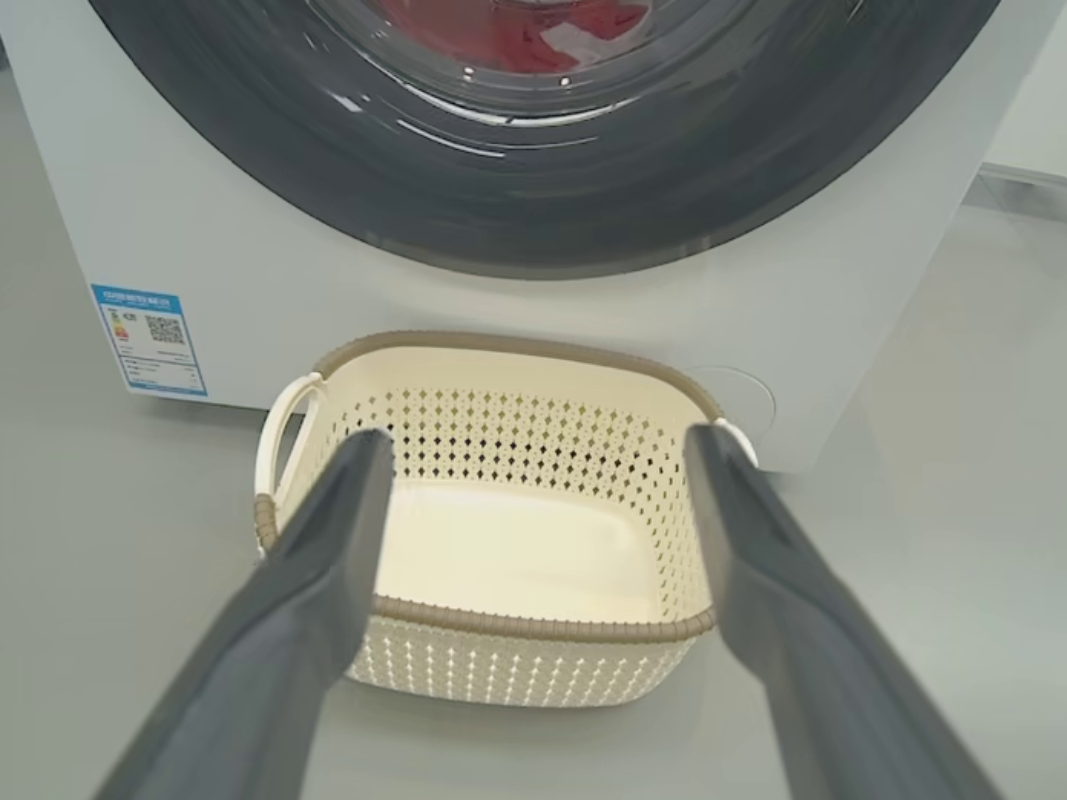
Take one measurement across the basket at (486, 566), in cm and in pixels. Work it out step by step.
True size ≈ 23.7 cm
Endpoints: (467, 701), (519, 339)
Size in pixels = √((519 − 467)² + (701 − 339)²) = 366 px
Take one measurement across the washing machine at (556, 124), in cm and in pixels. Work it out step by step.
True size ≈ 56.5 cm
Endpoints: (31, 124), (995, 124)
Size in pixels = 995 − 31 = 964 px
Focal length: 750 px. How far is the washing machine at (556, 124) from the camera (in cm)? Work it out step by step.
Depth = focal length × true size ÷ size in pixels = 750 × 56.5 ÷ 964 = 44.0 cm
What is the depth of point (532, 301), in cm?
51.3
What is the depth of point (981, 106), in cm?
40.6
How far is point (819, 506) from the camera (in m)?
0.64
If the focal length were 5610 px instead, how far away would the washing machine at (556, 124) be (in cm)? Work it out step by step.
Depth = focal length × true size ÷ size in pixels = 5610 × 56.5 ÷ 964 = 328.8 cm
